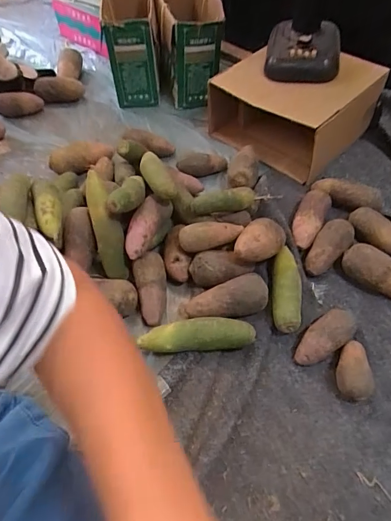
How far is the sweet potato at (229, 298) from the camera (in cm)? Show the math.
Endpoints: (183, 316), (266, 285)
True size ≈ 17.5 cm
Apparent size = sqrt((266 - 183)^2 + (316 - 285)^2) = 89 px
Focal length ≈ 380 px
Distance from the camera = focal length * true size / apparent size = 380 * 17.5 / 89 = 74.7 cm
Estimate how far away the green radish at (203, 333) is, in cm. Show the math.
Endpoints: (137, 339), (256, 332)
True size ≈ 22.0 cm
Apparent size = sqrt((256 - 137)^2 + (339 - 332)^2) = 119 px
Distance from the camera = focal length * true size / apparent size = 380 * 22.0 / 119 = 70.3 cm
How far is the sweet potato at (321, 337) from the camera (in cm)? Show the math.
Endpoints: (294, 360), (353, 315)
True size ≈ 13.9 cm
Apparent size = sqrt((353 - 294)^2 + (360 - 315)^2) = 74 px
Distance from the camera = focal length * true size / apparent size = 380 * 13.9 / 74 = 71.4 cm
